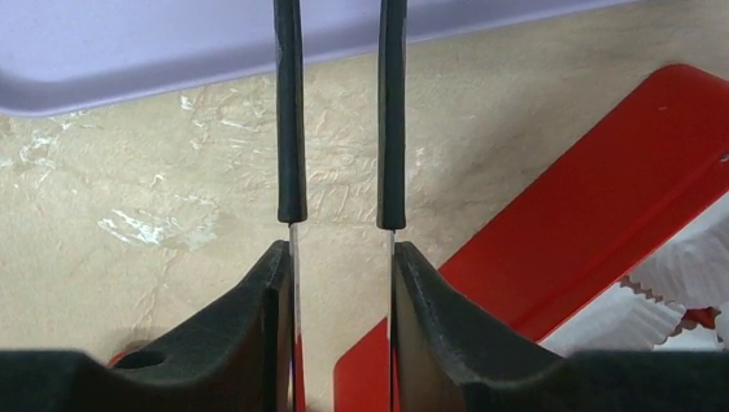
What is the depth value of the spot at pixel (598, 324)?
23.9 cm.
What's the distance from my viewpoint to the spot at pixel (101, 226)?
22.0 cm.
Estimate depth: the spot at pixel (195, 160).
20.9 cm.
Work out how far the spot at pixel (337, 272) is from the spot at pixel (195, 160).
7.4 cm.
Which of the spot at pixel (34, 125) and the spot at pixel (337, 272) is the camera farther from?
The spot at pixel (337, 272).
